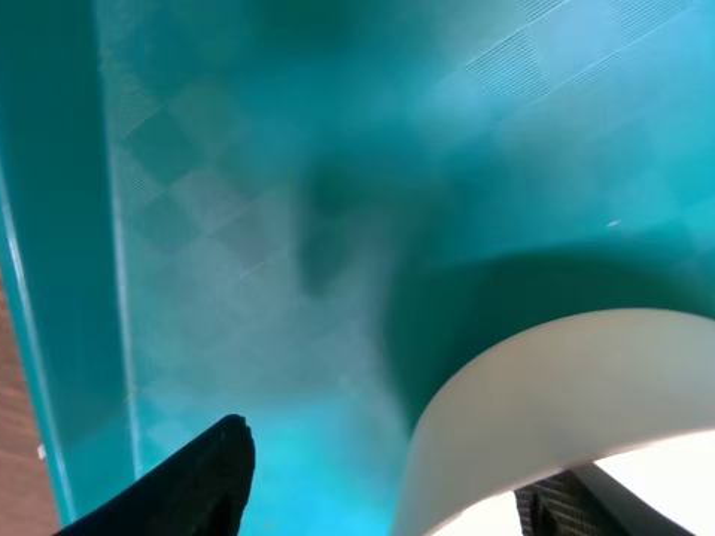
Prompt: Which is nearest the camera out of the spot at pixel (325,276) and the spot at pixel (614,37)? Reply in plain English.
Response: That's the spot at pixel (614,37).

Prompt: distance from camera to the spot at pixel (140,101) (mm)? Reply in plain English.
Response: Roughly 93 millimetres from the viewpoint.

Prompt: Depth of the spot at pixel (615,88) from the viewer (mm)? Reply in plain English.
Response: Its depth is about 86 millimetres.

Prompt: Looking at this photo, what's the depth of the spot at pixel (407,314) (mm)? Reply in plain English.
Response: Depth: 115 millimetres.

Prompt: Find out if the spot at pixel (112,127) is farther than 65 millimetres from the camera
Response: Yes.

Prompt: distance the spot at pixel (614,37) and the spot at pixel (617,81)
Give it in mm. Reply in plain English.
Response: Best guess: 8 millimetres.

